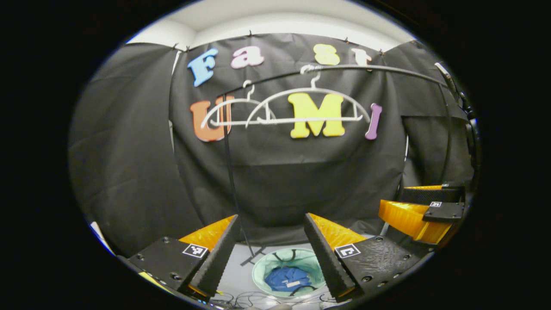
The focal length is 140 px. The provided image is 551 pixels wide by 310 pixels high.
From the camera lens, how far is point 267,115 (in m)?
0.745

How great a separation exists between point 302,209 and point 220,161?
656 mm

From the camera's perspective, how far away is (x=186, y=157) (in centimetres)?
79.5

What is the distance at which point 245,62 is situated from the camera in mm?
649

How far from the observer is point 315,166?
78.3 centimetres

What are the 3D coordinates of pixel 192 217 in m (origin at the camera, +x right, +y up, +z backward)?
(-0.626, -0.506, -0.810)

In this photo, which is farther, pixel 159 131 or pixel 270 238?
pixel 270 238

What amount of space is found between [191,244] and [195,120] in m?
0.876

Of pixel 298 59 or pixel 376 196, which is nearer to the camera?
pixel 298 59

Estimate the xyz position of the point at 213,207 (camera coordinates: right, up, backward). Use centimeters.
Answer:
(-45.8, -41.9, -89.2)

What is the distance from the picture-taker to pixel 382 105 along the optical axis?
2.021 ft

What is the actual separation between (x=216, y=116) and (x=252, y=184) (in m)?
0.521

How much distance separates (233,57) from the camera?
0.629 meters

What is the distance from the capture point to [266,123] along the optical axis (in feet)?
2.547

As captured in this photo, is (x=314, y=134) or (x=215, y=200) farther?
(x=215, y=200)

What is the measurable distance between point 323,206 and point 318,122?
2.101 ft

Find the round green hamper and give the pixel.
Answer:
(263, 269)

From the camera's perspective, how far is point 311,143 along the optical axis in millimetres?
773
